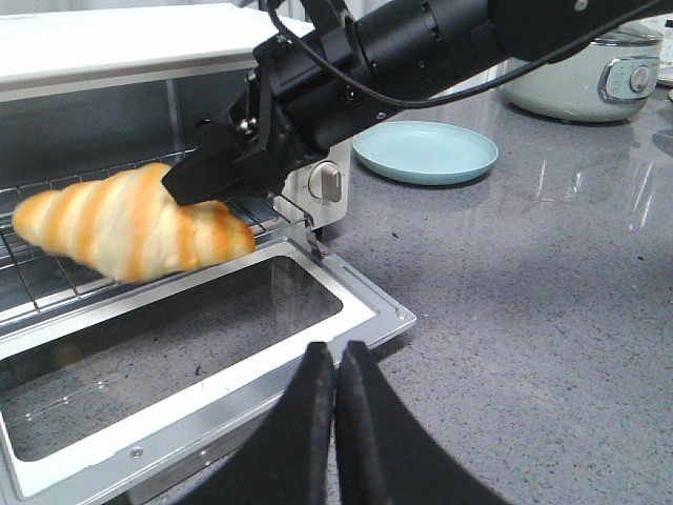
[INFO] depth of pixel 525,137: 79.4 centimeters.
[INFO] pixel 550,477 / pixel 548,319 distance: 15.1 centimeters.
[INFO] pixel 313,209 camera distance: 47.9 centimeters.
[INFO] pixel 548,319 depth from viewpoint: 43.3 centimeters.
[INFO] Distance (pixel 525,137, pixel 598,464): 57.0 centimeters.
